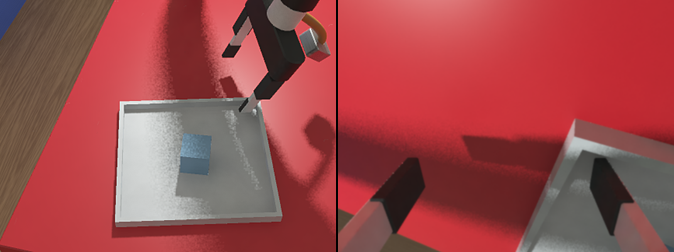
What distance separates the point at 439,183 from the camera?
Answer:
Estimated at 20.4 centimeters.
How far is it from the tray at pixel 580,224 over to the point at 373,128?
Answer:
Around 19.0 centimeters.
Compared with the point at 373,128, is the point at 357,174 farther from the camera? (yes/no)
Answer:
yes
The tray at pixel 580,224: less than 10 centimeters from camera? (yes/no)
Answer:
no
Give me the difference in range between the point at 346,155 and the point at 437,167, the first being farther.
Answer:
Approximately 2.9 centimeters.
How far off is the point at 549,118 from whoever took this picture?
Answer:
About 12.3 centimeters.
